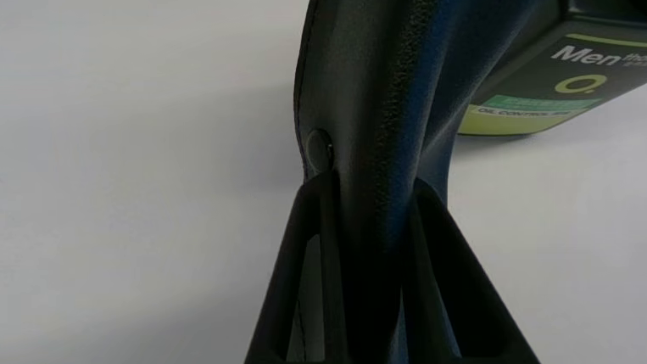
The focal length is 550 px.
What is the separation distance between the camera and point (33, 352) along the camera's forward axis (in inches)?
7.37

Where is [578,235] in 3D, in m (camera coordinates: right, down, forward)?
(0.116, 0.024, 0.245)

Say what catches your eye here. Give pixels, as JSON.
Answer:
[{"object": "glasses case", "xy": [405, 70]}]

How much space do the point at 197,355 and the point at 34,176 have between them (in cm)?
8.9

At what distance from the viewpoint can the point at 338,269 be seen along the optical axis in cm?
8.7

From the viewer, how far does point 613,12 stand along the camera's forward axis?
138 millimetres

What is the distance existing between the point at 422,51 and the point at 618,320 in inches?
8.51

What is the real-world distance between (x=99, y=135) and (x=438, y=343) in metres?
0.175

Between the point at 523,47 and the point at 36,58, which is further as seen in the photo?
the point at 36,58

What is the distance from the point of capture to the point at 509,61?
16.1cm

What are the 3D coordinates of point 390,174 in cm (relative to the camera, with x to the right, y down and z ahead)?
(1.1, -0.1, 8.6)

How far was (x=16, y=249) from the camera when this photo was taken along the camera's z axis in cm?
19.4

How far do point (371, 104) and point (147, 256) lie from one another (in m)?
0.146

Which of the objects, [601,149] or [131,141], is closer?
[131,141]

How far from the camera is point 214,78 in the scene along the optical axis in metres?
0.226

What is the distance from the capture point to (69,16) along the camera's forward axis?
21.8 cm

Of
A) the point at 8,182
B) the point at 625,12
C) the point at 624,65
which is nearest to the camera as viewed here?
the point at 625,12

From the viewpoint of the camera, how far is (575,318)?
236mm
